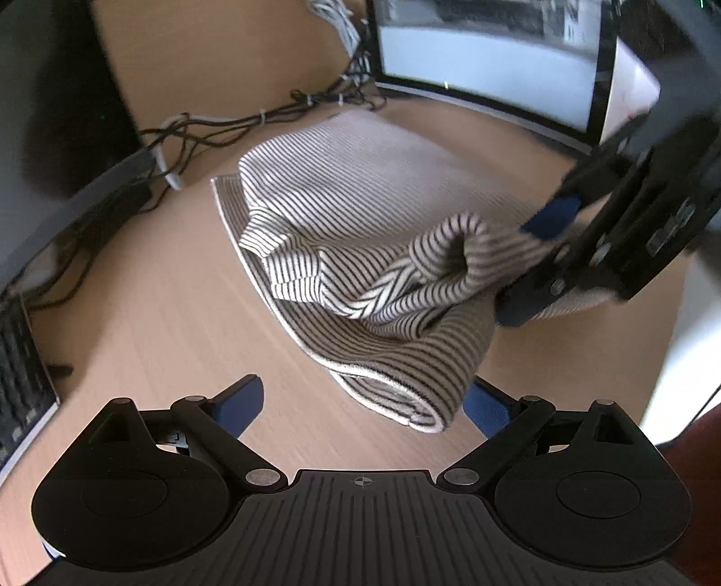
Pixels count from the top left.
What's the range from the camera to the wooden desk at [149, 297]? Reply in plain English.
Estimated at 235 mm.
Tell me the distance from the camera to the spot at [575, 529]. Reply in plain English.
I'd say 38 mm.
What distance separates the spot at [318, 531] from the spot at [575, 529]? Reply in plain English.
About 45 mm, straight-line.
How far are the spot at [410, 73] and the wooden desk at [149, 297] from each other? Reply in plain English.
I'd say 426 mm.
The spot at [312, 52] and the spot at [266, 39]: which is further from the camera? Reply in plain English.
The spot at [312, 52] is more distant.
